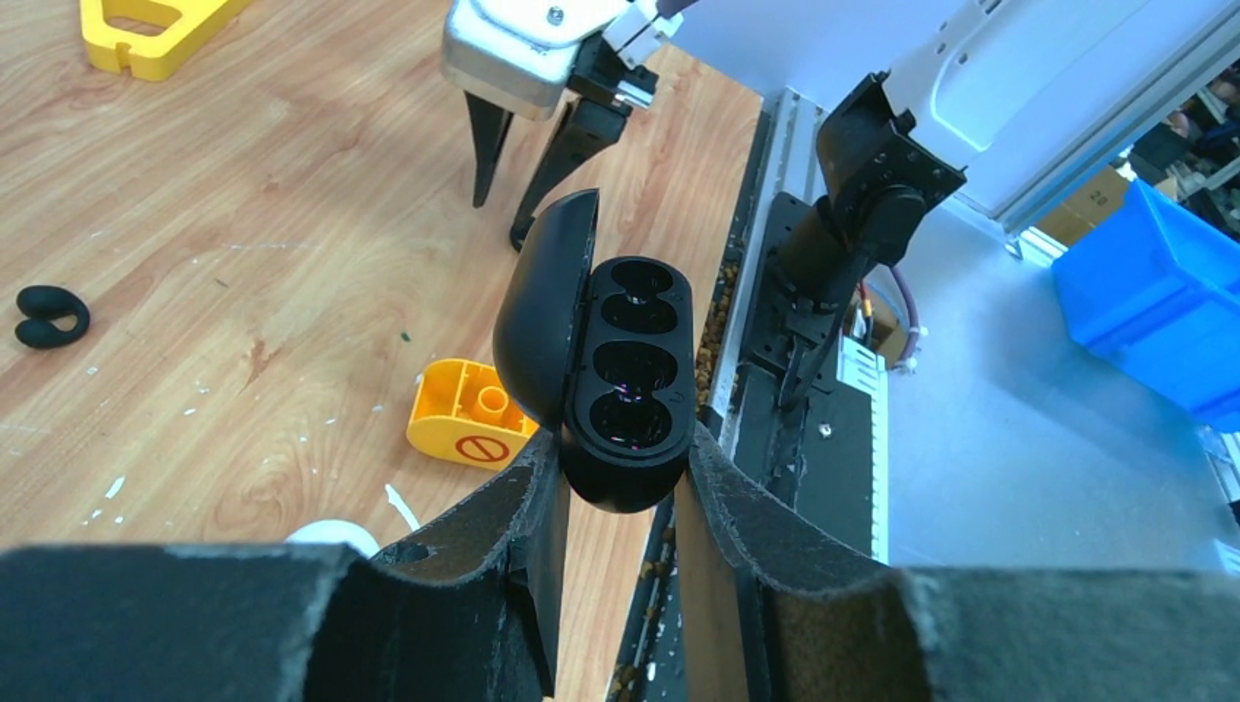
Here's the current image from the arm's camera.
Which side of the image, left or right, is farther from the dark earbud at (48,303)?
right

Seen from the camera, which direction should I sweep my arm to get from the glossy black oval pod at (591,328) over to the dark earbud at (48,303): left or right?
left

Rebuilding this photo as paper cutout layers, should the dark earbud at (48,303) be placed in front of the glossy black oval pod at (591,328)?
no

